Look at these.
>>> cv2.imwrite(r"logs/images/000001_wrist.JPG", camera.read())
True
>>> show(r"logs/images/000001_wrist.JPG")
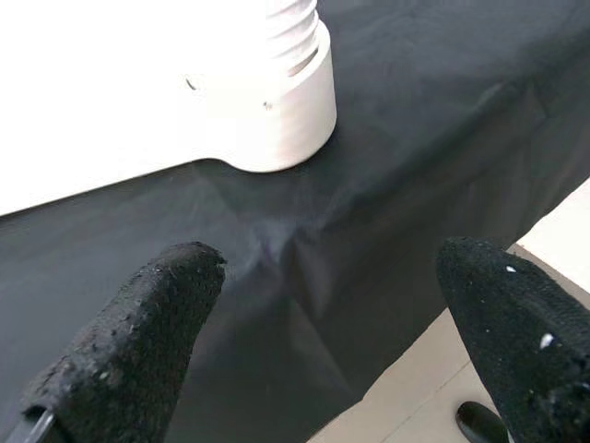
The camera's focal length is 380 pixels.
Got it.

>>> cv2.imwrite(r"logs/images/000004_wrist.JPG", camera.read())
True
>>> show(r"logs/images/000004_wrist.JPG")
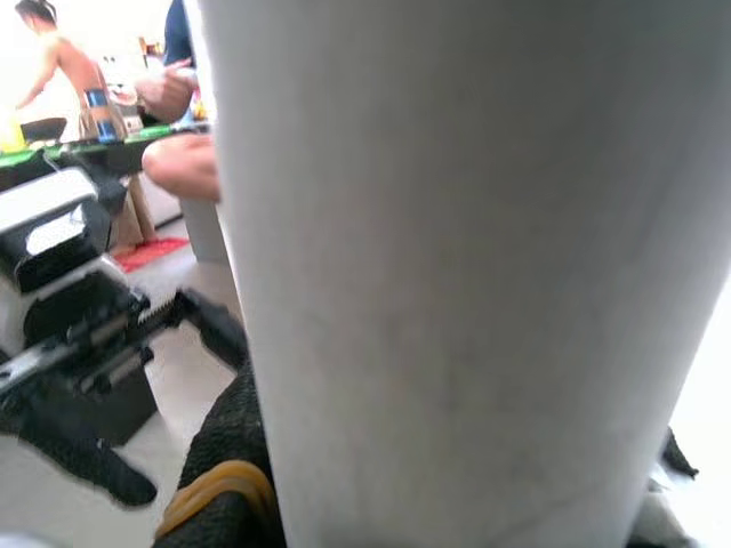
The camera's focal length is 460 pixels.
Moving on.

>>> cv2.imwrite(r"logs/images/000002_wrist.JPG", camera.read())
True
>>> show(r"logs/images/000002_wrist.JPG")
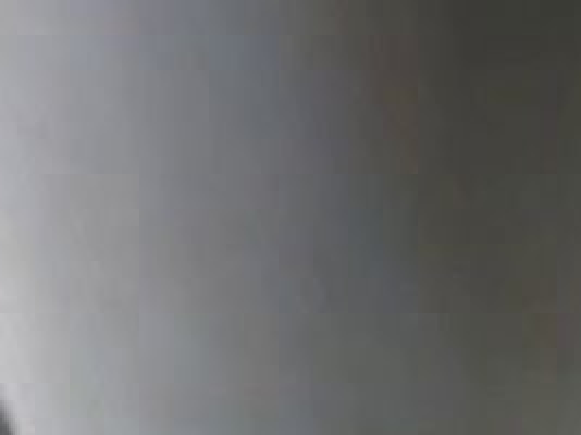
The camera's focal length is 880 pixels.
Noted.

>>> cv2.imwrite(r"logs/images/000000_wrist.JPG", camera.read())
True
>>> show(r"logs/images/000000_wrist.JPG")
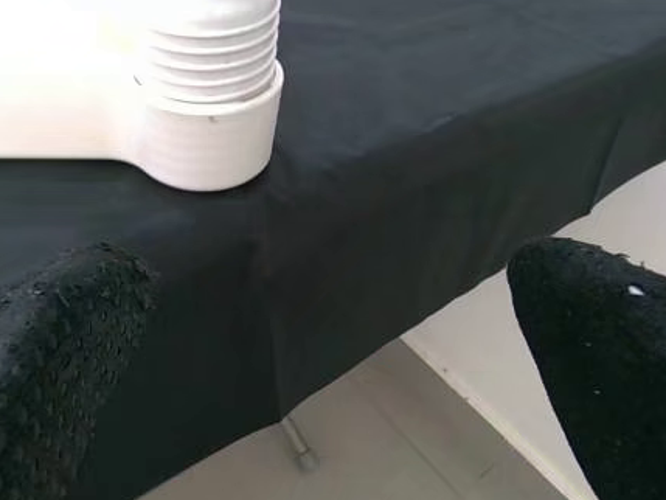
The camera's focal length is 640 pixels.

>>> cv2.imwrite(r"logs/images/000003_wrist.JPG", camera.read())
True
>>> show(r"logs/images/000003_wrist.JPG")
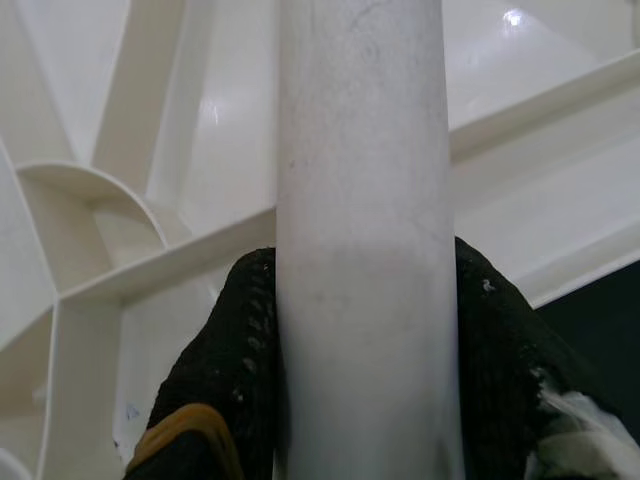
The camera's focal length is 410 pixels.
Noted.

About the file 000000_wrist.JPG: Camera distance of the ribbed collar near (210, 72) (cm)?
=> 23.7cm.
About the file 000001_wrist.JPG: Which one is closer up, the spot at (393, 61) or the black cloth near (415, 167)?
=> The black cloth near (415, 167).
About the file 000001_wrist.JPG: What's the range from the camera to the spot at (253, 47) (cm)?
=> 14.6cm.
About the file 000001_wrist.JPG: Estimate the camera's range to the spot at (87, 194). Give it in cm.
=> 23.1cm.
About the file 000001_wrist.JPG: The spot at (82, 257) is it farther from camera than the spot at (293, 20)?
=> Yep.
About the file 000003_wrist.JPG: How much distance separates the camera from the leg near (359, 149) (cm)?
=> 7.1cm.
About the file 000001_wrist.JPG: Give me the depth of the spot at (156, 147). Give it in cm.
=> 21.2cm.
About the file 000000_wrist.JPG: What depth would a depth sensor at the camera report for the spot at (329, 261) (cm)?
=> 30.2cm.
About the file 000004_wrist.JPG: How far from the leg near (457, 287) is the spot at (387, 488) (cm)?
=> 3.1cm.
